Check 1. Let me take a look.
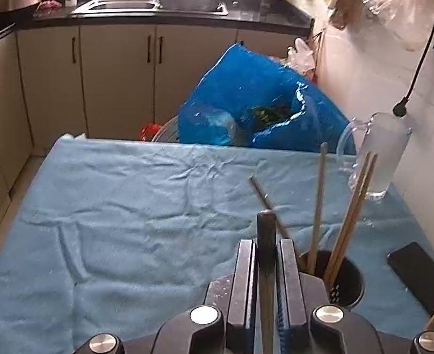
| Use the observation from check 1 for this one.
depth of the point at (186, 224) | 50.0 cm |
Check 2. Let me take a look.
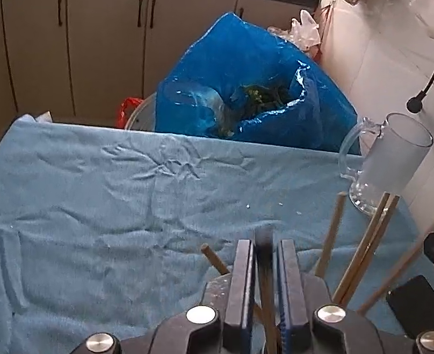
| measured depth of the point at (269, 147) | 56.4 cm |
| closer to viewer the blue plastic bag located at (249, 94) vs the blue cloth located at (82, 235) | the blue cloth |
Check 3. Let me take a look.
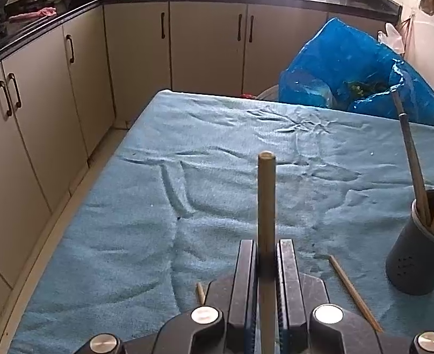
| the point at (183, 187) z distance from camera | 45.6 cm |
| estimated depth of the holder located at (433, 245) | 26.4 cm |
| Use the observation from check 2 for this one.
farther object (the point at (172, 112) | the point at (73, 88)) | the point at (73, 88) |
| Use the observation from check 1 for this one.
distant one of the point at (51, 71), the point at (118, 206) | the point at (51, 71) |
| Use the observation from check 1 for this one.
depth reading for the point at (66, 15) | 132.8 cm |
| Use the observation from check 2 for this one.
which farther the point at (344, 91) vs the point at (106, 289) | the point at (344, 91) |
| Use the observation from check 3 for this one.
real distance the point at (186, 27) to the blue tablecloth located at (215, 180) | 122.8 cm |
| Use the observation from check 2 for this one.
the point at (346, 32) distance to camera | 97.1 cm |
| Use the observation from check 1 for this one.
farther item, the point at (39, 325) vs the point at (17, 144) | the point at (17, 144) |
